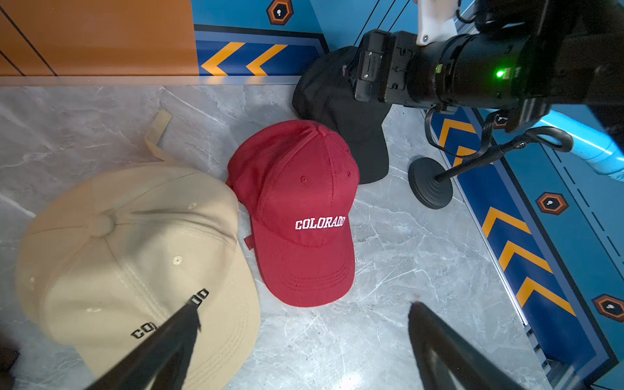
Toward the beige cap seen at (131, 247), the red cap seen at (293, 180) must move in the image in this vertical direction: down.
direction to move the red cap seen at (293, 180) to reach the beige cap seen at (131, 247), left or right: left
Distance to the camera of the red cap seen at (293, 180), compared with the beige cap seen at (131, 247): farther.
